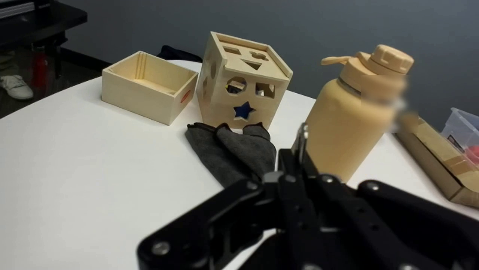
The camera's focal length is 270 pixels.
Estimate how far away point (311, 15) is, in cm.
154.3
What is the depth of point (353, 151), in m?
0.33
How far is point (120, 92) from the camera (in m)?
0.48
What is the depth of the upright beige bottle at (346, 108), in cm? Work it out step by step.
Actual size ~ 8.9 cm
Endpoints: (316, 100), (392, 122)
Apparent size = sqrt((392 - 316)**2 + (122 - 100)**2) = 79 px
Distance from the camera = focal length * actual size / apparent size = 270 * 8.9 / 79 = 30.4 cm
